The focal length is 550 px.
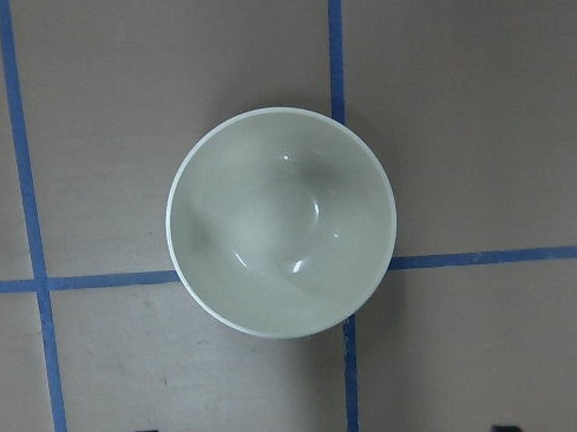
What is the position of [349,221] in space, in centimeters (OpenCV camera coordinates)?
(4.5, 0.4, 40.6)

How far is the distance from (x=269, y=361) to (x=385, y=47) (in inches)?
10.23

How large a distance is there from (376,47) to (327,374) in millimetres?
259

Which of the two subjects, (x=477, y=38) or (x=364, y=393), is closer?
(x=477, y=38)

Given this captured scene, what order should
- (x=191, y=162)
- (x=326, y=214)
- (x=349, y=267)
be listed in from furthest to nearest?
(x=326, y=214)
(x=349, y=267)
(x=191, y=162)

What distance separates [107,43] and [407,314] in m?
0.309

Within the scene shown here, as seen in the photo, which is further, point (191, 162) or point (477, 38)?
point (477, 38)

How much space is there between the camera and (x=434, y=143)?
0.425 metres

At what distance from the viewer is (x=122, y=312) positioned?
429 mm

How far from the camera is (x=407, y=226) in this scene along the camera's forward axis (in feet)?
1.419

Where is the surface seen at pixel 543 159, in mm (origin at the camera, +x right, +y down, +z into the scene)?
(197, -43, 429)

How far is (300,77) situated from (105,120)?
149 mm

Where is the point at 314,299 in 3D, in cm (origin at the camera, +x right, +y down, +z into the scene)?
(1.9, 6.2, 40.6)

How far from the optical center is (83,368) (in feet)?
1.421

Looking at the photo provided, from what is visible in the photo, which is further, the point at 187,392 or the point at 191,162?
the point at 187,392

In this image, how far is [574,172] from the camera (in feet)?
1.416

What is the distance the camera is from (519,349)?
44.8cm

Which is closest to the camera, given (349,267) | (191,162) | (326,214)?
(191,162)

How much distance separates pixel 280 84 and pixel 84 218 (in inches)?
7.12

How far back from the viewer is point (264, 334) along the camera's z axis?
36.3cm

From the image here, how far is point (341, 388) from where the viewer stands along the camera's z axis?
0.446 m

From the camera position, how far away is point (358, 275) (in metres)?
0.384

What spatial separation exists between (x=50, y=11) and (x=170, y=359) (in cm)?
27.7
